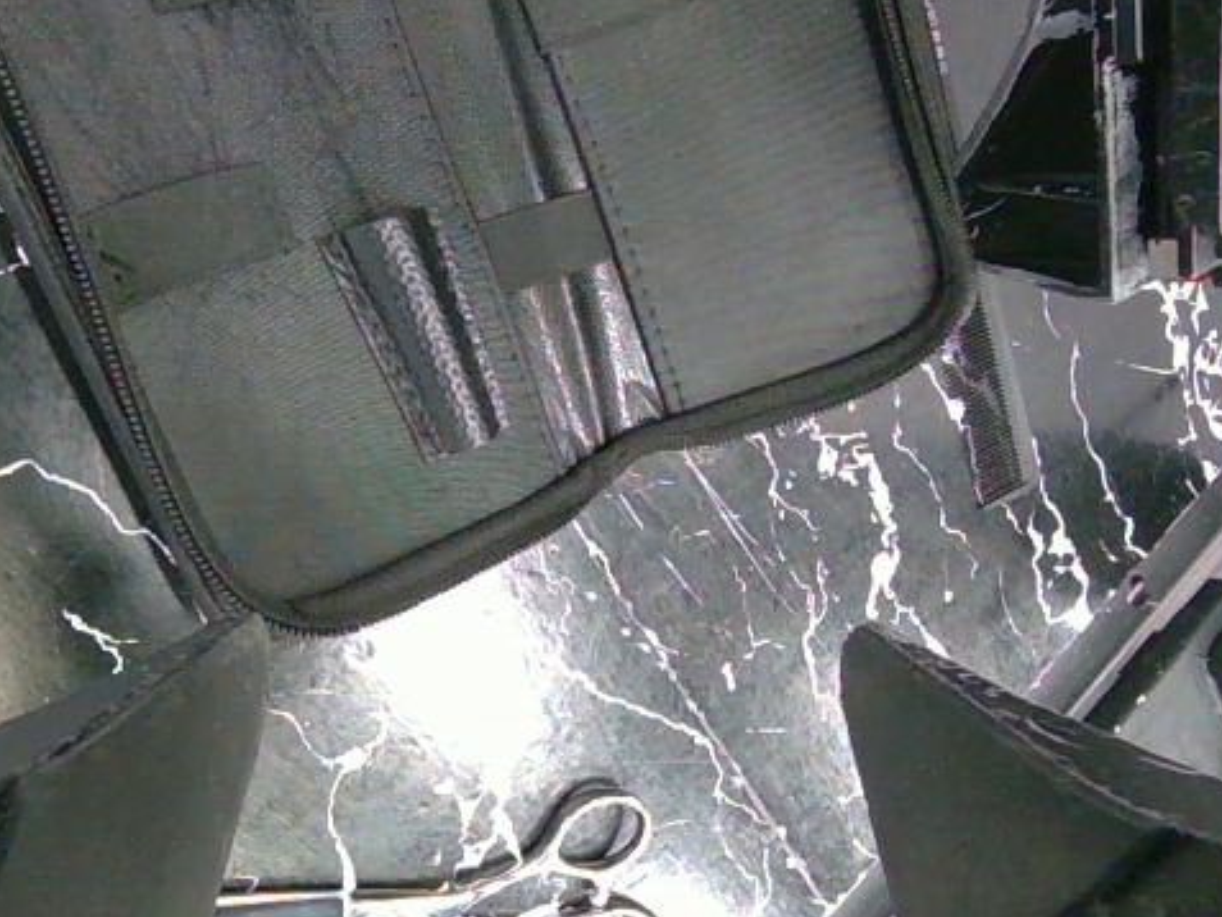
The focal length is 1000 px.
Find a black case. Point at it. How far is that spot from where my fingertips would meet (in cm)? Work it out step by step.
Where the fingertips would meet: pixel (552, 649), depth ≈ 14.9 cm
Black case: pixel (426, 208), depth ≈ 22.6 cm
Forward = object depth - fingertip depth = 22.6 - 14.9 = 7.7 cm
Right of the fingertips ≈ -2.9 cm
Down from the fingertips ≈ -9.0 cm
Straight-line distance = √(forward² + right² + down²) = √(7.7² + (-2.9)² + (-9.0)²) = 12.2 cm
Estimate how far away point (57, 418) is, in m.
0.21
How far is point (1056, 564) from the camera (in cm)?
34.4
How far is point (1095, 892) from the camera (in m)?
0.08
